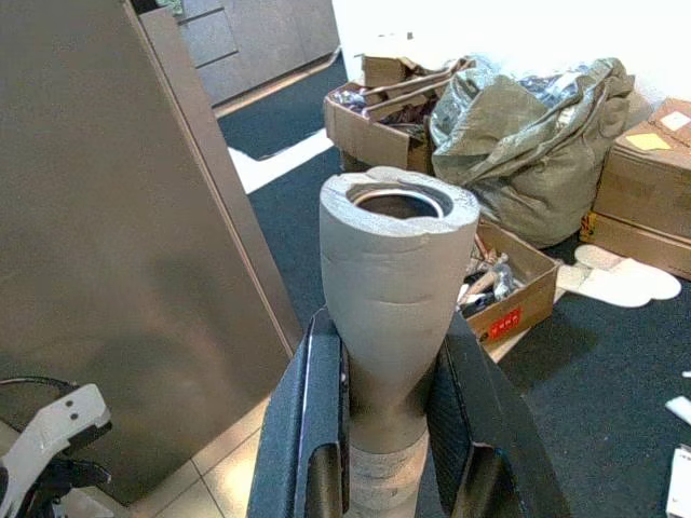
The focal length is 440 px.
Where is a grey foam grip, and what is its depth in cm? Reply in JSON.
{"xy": [392, 270], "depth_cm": 6.7}
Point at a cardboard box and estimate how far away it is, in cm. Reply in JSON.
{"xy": [655, 248], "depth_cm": 114.7}
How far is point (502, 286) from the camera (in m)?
1.123
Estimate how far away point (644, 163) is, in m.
1.065
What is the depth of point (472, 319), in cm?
95.1
